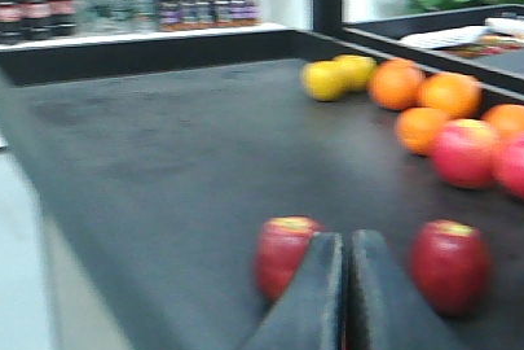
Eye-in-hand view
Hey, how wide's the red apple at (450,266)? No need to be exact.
My estimate is 8cm.
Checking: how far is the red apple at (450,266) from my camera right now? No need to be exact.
58cm from the camera.
